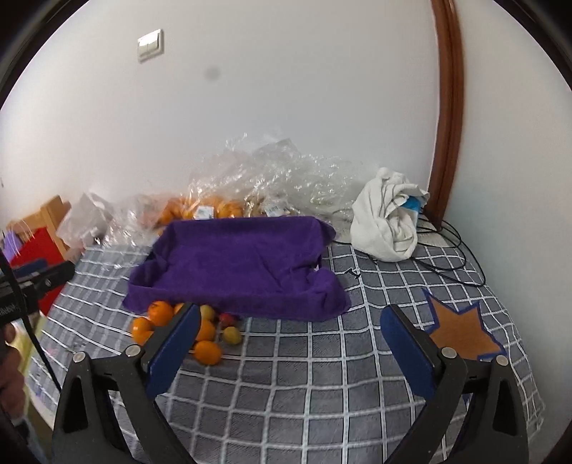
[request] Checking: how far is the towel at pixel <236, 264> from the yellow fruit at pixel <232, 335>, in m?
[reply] Approx. 0.15 meters.
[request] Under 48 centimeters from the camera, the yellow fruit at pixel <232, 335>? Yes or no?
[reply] Yes.
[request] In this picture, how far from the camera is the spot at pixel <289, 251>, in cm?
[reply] Approx. 41 centimeters.
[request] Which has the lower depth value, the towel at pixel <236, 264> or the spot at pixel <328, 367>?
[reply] The spot at pixel <328, 367>.
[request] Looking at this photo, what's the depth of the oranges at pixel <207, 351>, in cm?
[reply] Approx. 23 centimeters.
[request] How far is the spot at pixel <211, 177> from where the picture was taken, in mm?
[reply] Approx. 526 millimeters.
